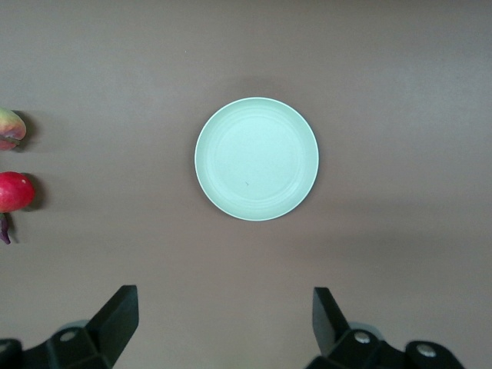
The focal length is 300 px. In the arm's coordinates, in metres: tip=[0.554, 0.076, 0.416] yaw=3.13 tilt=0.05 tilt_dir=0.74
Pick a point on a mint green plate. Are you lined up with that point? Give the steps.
Mint green plate: at (257, 150)
Going straight down, the gripper lands at: (247, 185)
Error right in the picture ≈ 0.019 m
Error up in the picture ≈ 0.065 m
Picture right, in the arm's axes = (cos(yaw), sin(yaw)) = (cos(3.13), sin(3.13)) = (-1.000, 0.012)
Picture up, in the arm's axes = (-sin(yaw), cos(yaw)) = (-0.012, -1.000)
Move = error right × picture right + error up × picture up = 0.019 × (-1.000, 0.012) + 0.065 × (-0.012, -1.000) = (-0.020, -0.065) m
New position = tip + move = (0.554, 0.076) + (-0.020, -0.065) = (0.534, 0.011) m
Length of the move = √((-0.020)² + (-0.065)²) = 0.068 m
Lined up (within 0.02 m)? 0.068 ≥ 0.02, so no
